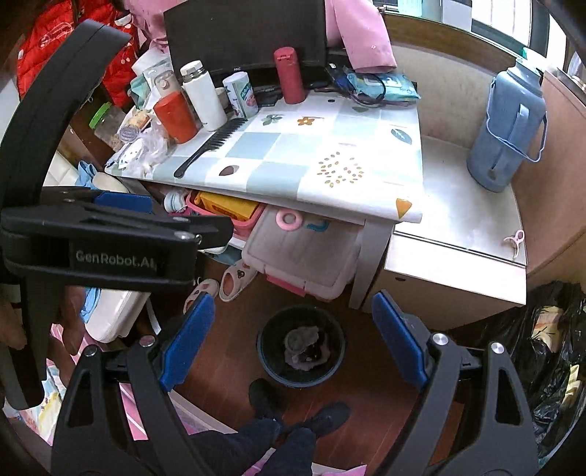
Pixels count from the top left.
If I'm looking through this camera, how far away is the point at 371,216?
(A) 23 cm
(B) 16 cm
(C) 35 cm
-> (C)
Which object lies further away from the lens, the point at 416,200 or the point at 192,104?
(A) the point at 192,104
(B) the point at 416,200
-> (A)
Of the point at 263,124 and the point at 292,334, which sits deeper in the scene?
(A) the point at 292,334
(B) the point at 263,124
-> (A)
Does the point at 262,127 lie beyond 70 cm of the camera?
(A) Yes
(B) No
-> (B)
Camera-to-point at 214,92 range?
(A) 82 cm
(B) 46 cm
(C) 25 cm
(D) 14 cm
-> (B)
how far is the point at 262,127 from the point at 371,216 in real life
(A) 51 cm
(B) 33 cm
-> (B)
